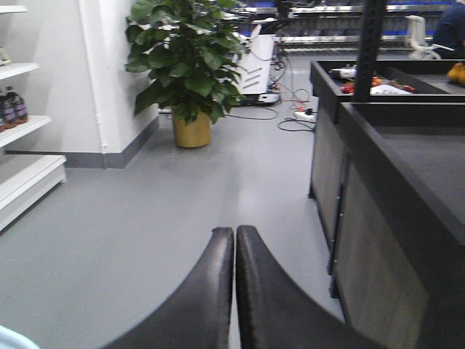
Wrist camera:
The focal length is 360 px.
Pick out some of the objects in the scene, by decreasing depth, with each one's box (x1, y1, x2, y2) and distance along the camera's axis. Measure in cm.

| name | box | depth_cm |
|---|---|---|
| green potted plant | [126, 0, 243, 147] | 247.2 |
| white shelf | [0, 116, 51, 148] | 206.4 |
| white shelf | [0, 155, 66, 230] | 198.7 |
| black table | [309, 60, 465, 249] | 175.0 |
| black table | [333, 103, 465, 349] | 76.7 |

